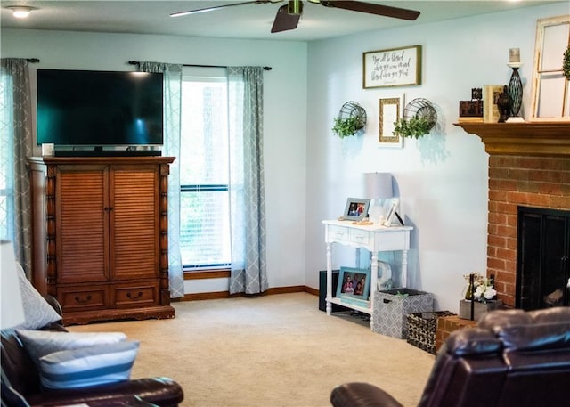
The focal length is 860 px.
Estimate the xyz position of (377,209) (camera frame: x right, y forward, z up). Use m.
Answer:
(0.79, 7.42, -0.05)

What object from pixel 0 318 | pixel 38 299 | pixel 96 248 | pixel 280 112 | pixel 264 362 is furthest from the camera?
pixel 280 112

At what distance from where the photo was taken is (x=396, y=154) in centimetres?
721

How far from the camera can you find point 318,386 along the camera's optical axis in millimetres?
5336

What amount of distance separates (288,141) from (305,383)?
3.48 m

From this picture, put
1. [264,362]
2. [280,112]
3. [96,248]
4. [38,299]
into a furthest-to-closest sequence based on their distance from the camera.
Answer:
[280,112] > [96,248] > [264,362] > [38,299]

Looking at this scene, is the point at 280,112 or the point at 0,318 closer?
the point at 0,318

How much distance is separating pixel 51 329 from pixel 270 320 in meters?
3.08

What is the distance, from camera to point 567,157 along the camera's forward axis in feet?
18.1

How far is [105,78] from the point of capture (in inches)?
285

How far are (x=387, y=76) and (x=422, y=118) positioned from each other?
66cm

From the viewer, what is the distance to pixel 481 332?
9.06ft

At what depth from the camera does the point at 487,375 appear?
2.74m

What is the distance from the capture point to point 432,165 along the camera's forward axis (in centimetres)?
682

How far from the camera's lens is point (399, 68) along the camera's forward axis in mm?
7129

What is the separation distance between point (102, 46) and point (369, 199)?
2.70m

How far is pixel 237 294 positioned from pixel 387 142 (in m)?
2.16

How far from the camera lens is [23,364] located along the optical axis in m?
3.62

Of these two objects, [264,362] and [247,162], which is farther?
[247,162]

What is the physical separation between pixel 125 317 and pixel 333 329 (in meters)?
1.73

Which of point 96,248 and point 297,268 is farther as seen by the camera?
point 297,268

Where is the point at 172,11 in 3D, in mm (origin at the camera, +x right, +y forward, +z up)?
(-810, 6184, 1383)

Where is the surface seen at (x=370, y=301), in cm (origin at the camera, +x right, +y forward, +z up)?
(69, 701, -80)
